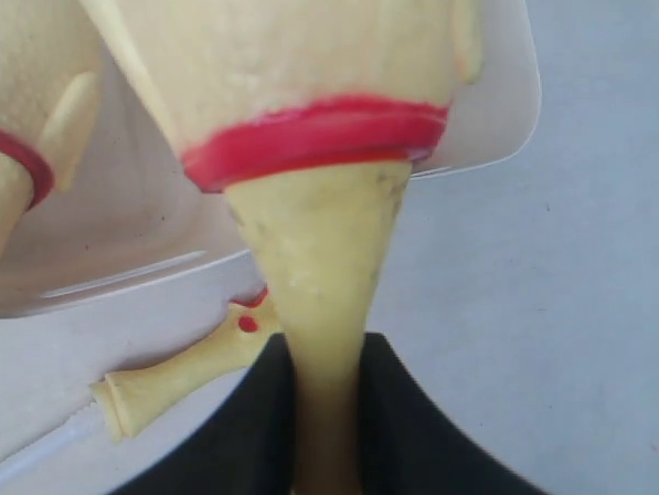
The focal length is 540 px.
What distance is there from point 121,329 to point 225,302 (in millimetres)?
70

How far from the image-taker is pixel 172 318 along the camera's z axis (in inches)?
14.30

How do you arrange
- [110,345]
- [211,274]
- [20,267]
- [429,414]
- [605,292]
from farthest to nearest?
[605,292] → [211,274] → [110,345] → [20,267] → [429,414]

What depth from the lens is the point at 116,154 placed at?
13.64 inches

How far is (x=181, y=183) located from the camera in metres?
0.367

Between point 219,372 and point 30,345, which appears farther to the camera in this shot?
point 219,372

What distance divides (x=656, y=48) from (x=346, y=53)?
0.738m

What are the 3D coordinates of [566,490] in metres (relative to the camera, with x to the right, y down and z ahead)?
(0.235, 0.240, 0.558)

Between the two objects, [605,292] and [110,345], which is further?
[605,292]

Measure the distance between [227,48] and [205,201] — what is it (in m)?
0.298

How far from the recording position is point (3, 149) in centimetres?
18.1

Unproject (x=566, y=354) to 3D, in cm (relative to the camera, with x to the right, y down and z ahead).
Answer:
(24.0, 10.7, 56.2)

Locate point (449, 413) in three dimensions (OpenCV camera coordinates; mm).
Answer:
(104, 144, 482)

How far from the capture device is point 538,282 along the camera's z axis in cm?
54.2

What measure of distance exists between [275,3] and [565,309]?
1.799 feet

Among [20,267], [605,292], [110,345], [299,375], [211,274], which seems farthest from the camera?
[605,292]

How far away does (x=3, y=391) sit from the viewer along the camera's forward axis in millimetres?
312

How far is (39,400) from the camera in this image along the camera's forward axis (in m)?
0.320

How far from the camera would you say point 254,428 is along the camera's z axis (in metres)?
0.080

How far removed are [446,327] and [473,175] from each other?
0.142m

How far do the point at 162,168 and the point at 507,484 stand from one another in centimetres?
33.2

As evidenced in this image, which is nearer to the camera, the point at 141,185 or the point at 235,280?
the point at 141,185

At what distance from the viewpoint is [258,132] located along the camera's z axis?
9.2 cm
